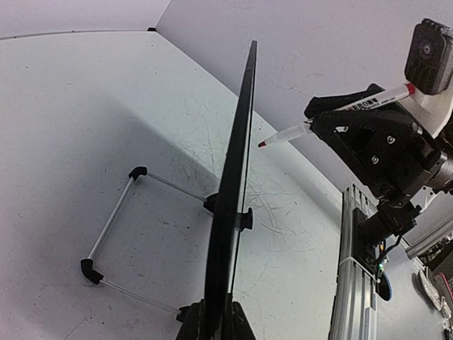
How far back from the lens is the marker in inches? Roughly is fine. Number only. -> 7
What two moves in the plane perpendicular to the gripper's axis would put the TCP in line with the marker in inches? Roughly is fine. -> right 5, then up 2
